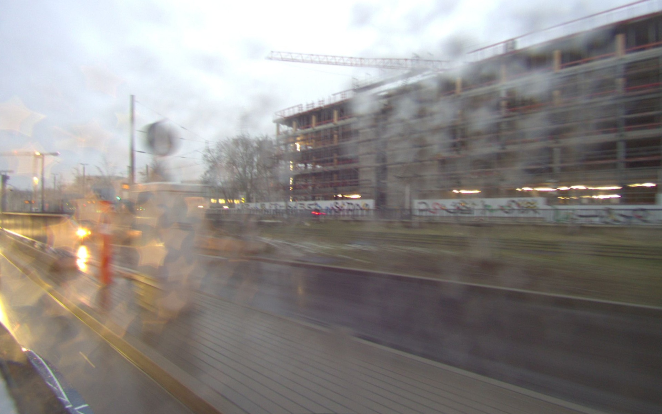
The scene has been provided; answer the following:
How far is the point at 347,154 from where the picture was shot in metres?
61.3

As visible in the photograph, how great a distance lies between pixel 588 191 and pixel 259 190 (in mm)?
34834

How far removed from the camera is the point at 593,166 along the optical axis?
1350 inches

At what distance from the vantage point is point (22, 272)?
849cm

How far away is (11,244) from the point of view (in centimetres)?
1388

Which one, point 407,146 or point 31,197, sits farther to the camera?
point 31,197

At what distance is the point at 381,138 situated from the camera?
183ft

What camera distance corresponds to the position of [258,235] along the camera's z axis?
41.1 feet

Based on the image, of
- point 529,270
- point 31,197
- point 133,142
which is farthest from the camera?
point 31,197

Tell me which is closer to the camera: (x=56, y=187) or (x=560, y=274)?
(x=560, y=274)

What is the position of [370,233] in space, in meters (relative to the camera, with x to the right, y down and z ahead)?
(3.40, 2.03, 26.44)

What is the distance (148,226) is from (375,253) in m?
14.1

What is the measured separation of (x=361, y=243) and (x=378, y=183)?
140 ft

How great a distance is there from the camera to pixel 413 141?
4926cm

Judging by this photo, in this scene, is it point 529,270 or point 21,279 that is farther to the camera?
point 21,279

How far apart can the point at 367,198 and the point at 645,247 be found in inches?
1610

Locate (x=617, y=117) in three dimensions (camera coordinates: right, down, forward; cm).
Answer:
(3236, -957, 3812)

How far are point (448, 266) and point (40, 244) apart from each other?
12.2m

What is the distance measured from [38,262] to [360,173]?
4873 cm

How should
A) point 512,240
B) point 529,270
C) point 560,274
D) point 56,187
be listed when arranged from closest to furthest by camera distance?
1. point 560,274
2. point 529,270
3. point 512,240
4. point 56,187

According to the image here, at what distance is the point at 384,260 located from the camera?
1025 cm

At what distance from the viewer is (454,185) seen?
45.0 m

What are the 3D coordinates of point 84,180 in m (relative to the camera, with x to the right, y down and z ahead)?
(-25.12, -2.54, 35.85)
